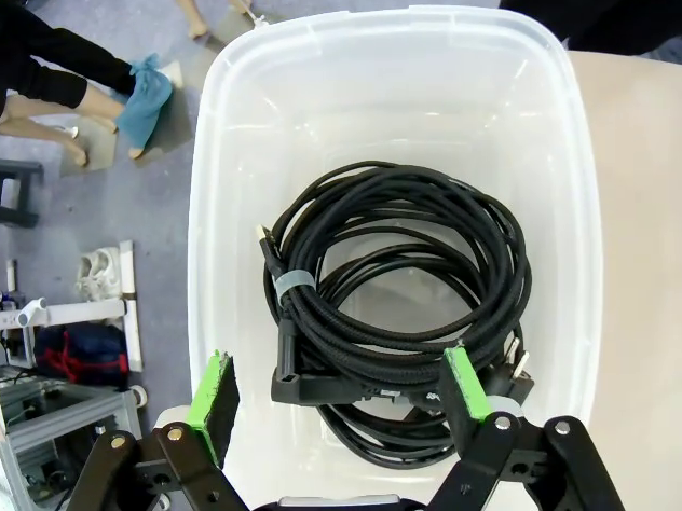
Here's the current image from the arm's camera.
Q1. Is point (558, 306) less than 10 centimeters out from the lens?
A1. no

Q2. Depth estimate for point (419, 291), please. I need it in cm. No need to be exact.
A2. Approximately 29 centimeters.

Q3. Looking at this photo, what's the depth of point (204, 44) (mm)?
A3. About 1338 millimeters.

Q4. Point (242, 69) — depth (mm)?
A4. Close to 215 millimeters.

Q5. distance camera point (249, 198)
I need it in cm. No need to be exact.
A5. About 25 centimeters from the camera.

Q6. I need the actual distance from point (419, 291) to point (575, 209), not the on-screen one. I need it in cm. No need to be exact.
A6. I'd say 14 centimeters.

